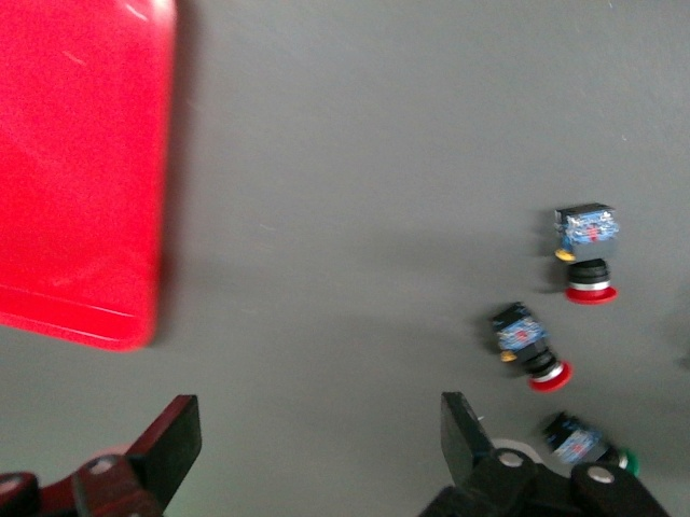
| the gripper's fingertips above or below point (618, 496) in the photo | above |
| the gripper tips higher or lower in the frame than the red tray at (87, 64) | lower |
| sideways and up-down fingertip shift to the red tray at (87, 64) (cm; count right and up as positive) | [-20.4, +21.0] |
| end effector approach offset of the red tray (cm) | 19.5 |
